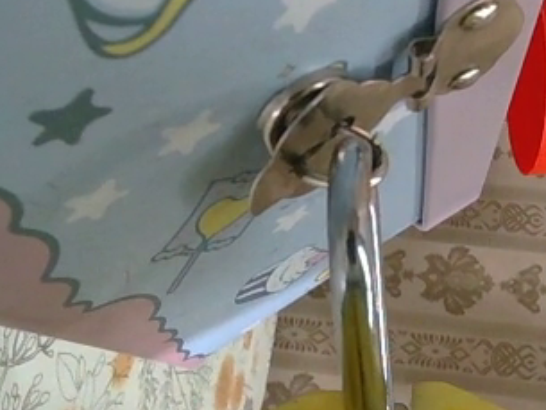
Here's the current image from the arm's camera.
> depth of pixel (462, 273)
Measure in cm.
around 67.5 cm
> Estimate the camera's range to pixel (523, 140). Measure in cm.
around 28.5 cm
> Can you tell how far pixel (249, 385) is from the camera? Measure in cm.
around 55.8 cm
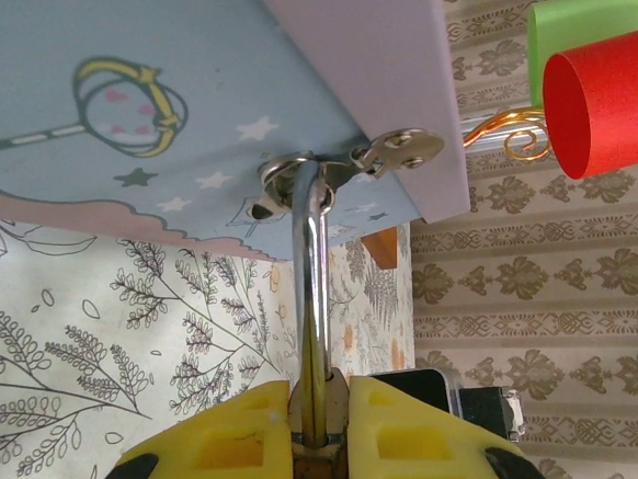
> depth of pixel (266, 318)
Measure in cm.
around 21.0 cm
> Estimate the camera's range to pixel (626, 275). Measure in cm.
around 60.1 cm
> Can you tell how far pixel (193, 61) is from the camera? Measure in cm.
around 5.1 cm
